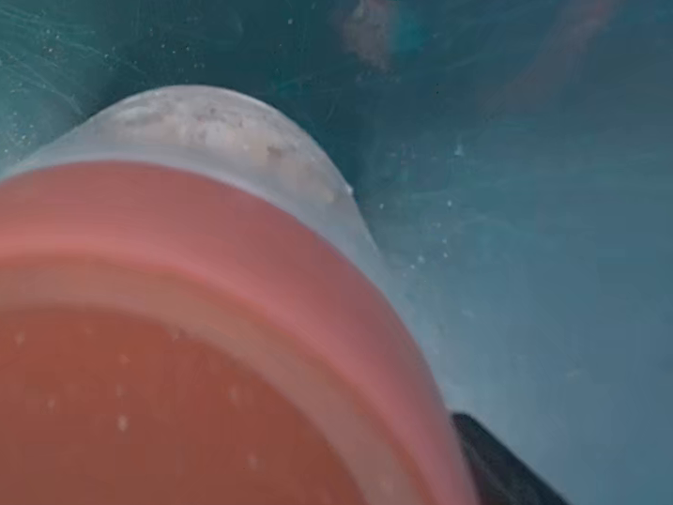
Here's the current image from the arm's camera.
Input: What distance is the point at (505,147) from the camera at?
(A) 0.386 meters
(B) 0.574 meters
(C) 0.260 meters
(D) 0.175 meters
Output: (D) 0.175 meters
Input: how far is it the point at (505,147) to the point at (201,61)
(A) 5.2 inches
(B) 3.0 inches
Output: (B) 3.0 inches
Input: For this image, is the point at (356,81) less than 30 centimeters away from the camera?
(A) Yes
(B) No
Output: (A) Yes
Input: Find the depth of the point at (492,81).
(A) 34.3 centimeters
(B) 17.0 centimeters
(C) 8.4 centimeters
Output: (B) 17.0 centimeters
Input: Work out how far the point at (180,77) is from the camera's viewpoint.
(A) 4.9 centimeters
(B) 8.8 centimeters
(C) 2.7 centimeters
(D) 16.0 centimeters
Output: (D) 16.0 centimeters
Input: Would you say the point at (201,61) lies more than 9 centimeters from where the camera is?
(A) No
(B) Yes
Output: (B) Yes
